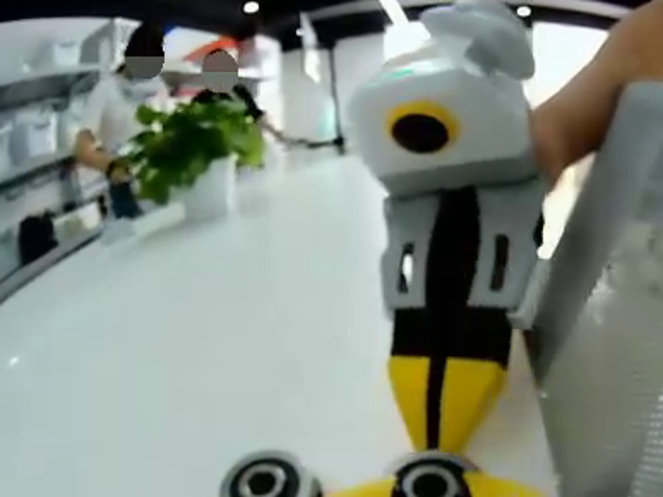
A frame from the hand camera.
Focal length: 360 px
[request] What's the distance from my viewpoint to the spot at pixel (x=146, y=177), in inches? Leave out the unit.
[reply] 29.9
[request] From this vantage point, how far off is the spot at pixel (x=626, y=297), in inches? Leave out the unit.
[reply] 6.0
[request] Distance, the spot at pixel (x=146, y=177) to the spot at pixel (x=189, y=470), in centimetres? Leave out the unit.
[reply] 75.4
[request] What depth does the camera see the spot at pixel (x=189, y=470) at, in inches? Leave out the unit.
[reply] 6.1
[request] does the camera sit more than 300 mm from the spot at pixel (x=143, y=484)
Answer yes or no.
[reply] No
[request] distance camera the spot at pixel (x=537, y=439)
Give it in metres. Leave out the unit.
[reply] 0.129
